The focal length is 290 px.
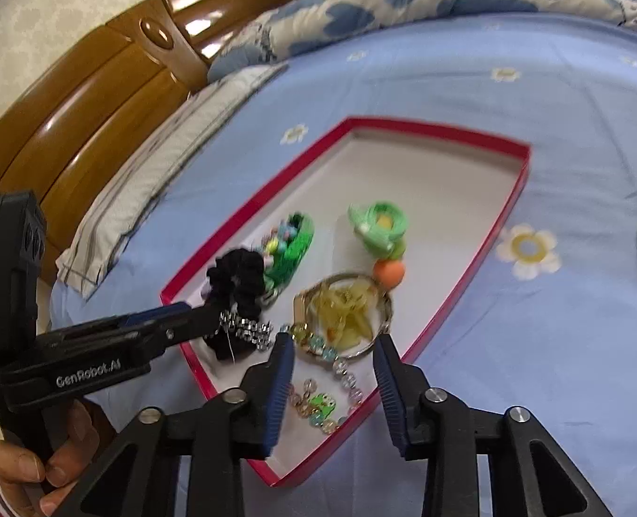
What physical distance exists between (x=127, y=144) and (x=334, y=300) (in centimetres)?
95.1

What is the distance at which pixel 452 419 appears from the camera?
62 millimetres

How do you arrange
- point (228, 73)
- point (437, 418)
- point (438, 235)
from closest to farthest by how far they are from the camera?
point (437, 418) < point (438, 235) < point (228, 73)

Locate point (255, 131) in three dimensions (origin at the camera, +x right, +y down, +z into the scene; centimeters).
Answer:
(-11.3, -22.5, 47.3)

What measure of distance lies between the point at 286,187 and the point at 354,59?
430 millimetres

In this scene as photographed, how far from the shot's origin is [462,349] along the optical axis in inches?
5.57

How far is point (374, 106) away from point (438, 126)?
0.144 metres

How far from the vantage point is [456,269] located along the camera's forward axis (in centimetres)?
17.2

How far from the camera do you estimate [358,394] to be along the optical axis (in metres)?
0.149

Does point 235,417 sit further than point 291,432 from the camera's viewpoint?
No

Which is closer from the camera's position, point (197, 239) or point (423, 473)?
point (423, 473)

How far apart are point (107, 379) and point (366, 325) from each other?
0.452 feet

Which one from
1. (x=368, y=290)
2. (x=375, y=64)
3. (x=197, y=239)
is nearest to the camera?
(x=368, y=290)

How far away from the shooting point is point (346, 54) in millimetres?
560

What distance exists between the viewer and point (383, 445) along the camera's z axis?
0.127m

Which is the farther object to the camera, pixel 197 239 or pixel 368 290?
pixel 197 239

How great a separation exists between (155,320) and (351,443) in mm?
126

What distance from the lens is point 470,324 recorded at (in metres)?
0.147

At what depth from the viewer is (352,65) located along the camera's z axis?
1.604 ft

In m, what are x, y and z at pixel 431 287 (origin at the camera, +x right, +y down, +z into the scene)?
(0.071, 0.018, 0.173)

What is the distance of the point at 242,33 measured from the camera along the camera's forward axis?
0.775 m

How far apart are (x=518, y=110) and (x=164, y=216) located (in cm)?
53.4

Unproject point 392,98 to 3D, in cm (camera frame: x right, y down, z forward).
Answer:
(10.0, -22.1, 34.5)
